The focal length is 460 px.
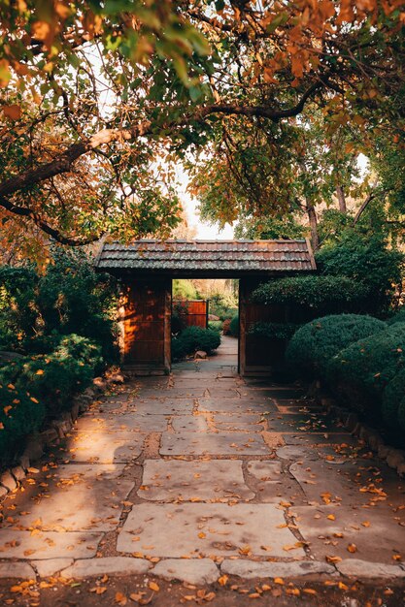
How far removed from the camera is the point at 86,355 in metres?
8.40

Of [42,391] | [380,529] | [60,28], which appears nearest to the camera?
[60,28]

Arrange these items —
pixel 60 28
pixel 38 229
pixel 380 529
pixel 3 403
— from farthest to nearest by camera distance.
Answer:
pixel 38 229 > pixel 3 403 > pixel 380 529 > pixel 60 28

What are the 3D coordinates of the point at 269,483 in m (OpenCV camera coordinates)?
(0.70, 1.88, 4.79)

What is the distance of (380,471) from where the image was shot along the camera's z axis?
16.7 ft

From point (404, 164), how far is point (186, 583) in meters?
4.71

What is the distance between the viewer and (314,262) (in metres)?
12.0

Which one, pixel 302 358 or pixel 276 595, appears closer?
pixel 276 595

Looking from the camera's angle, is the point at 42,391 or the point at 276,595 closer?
the point at 276,595

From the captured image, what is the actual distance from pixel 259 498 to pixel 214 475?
73cm

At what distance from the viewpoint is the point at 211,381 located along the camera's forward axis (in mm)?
11086

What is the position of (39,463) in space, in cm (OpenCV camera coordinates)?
(-188, 185, 528)

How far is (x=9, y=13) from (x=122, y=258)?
971 centimetres

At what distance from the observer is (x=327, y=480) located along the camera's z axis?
192 inches

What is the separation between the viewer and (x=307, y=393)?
957cm

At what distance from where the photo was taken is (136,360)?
12.0m

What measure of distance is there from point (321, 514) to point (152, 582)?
1741 millimetres

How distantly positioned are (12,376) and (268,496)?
10.9 feet

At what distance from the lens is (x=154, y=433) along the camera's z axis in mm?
6566

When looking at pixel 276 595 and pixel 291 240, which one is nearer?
pixel 276 595

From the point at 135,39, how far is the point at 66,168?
3.09 m

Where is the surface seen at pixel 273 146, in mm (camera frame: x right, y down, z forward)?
(994, -2198, 6430)

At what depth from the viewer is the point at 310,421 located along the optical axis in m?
7.37
